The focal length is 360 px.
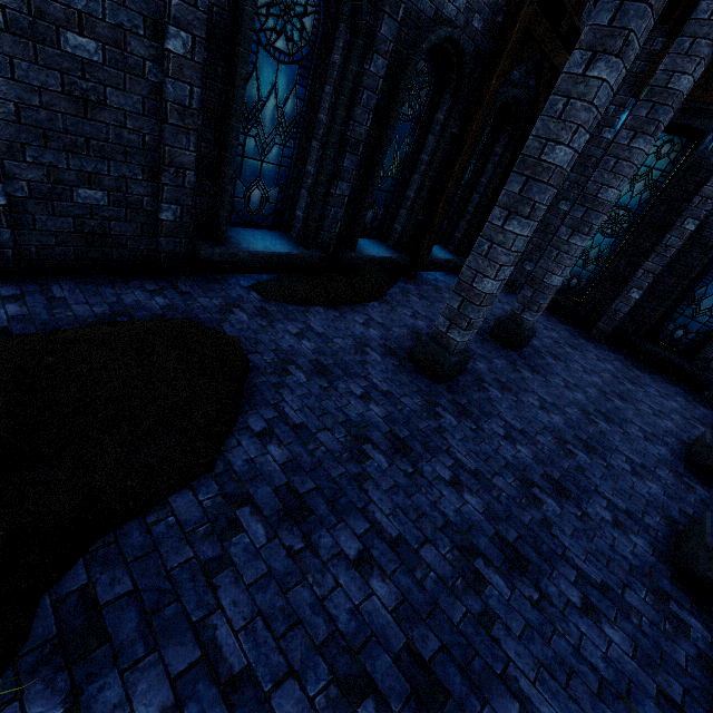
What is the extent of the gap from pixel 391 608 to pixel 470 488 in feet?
5.50

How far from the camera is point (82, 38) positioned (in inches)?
143

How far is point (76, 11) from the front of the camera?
3.51 m

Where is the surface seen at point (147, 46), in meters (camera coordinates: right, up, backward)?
(-2.34, 3.47, -3.99)

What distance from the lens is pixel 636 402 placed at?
7.61 meters

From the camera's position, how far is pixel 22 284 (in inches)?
170

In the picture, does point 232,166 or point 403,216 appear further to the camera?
point 403,216

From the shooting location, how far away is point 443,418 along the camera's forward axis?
4.85 m

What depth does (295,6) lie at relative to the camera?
16.5ft

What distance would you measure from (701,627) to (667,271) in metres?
9.36

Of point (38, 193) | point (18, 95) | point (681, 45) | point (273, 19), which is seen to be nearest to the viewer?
point (18, 95)

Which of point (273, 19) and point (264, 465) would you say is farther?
point (273, 19)

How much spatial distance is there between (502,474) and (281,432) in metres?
2.69

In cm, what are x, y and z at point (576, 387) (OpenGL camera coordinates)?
(447, -62, -724)

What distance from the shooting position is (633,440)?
612cm

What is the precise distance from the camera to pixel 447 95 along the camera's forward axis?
733 centimetres

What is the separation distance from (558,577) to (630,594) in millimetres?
792

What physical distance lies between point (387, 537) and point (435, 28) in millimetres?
7851

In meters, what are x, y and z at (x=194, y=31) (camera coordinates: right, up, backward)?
(-1.88, 3.76, -4.12)

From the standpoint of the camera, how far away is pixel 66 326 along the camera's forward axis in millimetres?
3957

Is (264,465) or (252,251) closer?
(264,465)

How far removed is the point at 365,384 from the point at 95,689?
12.0 feet

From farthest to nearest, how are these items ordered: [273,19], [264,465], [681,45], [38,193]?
[681,45] → [273,19] → [38,193] → [264,465]
